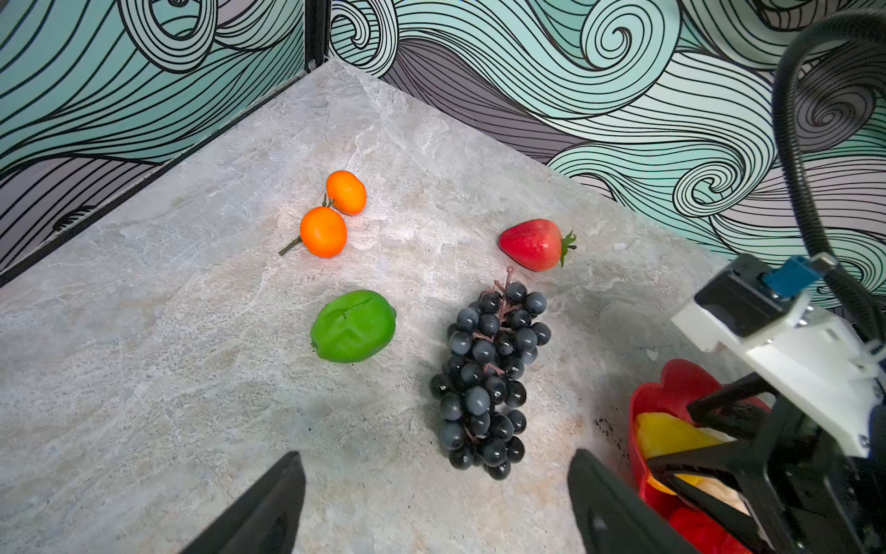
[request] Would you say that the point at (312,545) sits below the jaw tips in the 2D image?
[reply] Yes
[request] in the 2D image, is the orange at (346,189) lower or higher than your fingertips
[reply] Higher
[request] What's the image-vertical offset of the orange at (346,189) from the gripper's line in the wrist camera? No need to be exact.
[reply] Up: 25 mm
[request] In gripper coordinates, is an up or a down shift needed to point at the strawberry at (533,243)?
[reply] Down
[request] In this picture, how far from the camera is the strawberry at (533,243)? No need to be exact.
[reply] 359 mm
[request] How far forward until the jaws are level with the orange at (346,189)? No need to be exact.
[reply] 256 mm
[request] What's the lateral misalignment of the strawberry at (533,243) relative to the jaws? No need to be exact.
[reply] Right: 112 mm
